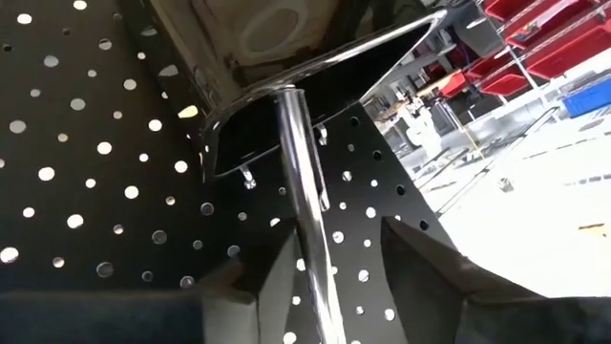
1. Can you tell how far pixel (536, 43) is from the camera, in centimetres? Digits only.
269
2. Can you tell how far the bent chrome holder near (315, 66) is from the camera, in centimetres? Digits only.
9
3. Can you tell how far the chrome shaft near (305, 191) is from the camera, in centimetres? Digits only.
10
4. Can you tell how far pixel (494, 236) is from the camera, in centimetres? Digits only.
363
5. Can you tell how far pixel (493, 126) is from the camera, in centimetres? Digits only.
396
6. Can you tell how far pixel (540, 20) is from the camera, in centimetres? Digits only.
257
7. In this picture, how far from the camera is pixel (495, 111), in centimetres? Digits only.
367
